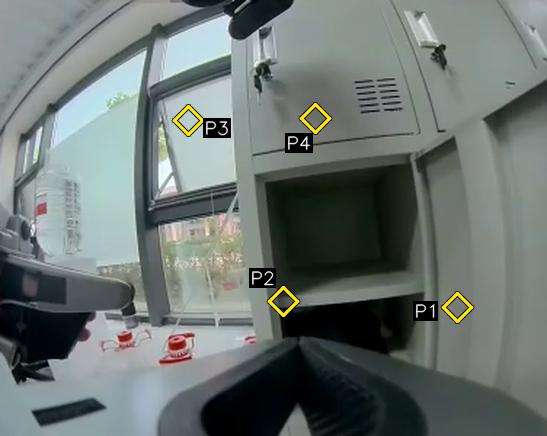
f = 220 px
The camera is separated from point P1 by 21.0 cm.
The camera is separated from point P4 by 31.8 cm.
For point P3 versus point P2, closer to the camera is point P2.
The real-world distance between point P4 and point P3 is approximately 126.0 cm.
